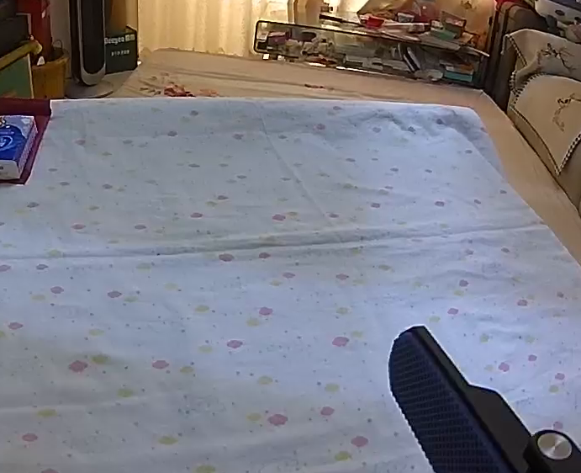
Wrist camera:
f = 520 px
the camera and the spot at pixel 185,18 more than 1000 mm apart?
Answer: yes
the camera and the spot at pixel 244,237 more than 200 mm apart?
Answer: yes
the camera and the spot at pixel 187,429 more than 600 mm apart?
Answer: no
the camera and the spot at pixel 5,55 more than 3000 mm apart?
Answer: no
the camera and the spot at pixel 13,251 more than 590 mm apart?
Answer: no
